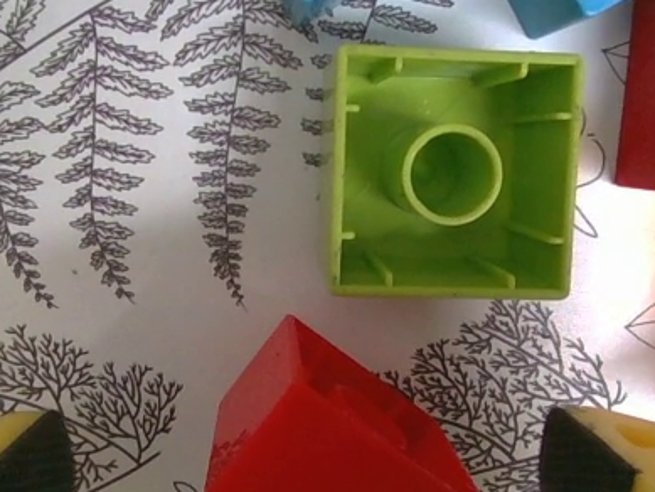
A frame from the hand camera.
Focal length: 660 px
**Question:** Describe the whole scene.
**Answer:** Colourful plastic toy blocks lie on a white surface printed with black line drawings of ferns and branching plants. A green block rests with its hollow side up, a red one sits at the bottom, and parts of blue and red pieces show along the top and right edges. Black and yellow gripper fingertips are visible at the lower left and right.

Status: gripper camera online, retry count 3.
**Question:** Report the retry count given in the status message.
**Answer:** 3

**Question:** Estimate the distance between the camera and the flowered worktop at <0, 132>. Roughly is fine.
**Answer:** 100 millimeters.

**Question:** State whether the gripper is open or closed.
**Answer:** The gripper is open, with its two fingertips well apart at the lower left and right edges.

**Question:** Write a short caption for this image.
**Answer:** Toy bricks on a leaf-patterned surface

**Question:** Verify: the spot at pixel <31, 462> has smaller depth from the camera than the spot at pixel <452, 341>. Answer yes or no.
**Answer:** Yes.

